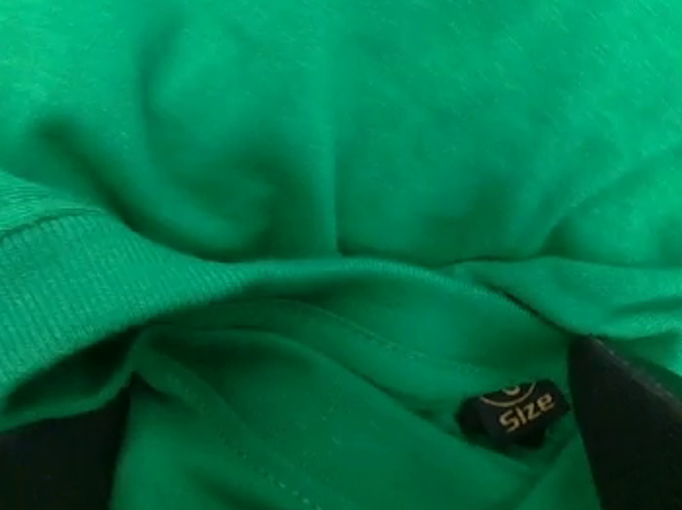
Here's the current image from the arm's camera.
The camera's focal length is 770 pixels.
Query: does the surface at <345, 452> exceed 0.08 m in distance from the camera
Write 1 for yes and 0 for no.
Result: 1
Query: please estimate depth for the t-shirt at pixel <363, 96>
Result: Approximately 0.114 m.
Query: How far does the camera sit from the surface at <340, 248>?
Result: Roughly 0.121 m from the viewpoint.
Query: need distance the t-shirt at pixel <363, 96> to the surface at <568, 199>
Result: Straight line: 0.035 m.
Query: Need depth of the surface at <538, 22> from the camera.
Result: 0.112 m from the camera.
